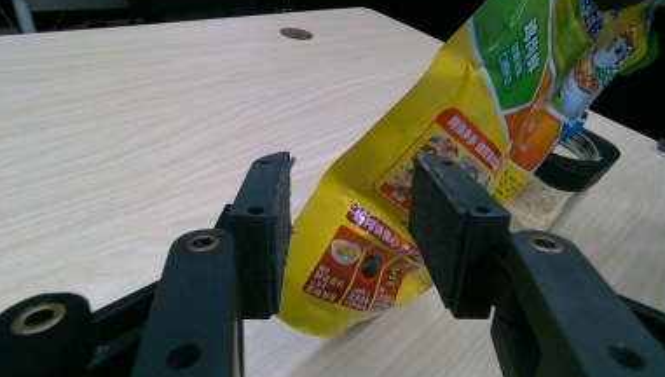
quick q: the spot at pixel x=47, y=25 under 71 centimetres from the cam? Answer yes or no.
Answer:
No.
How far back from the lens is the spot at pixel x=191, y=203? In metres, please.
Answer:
0.262 metres.
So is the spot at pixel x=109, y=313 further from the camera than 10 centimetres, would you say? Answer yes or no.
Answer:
No.
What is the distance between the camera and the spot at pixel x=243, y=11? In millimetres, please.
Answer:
1222 millimetres.
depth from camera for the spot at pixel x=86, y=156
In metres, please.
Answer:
0.278 metres.
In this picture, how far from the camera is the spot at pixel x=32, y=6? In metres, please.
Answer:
1.311 metres.
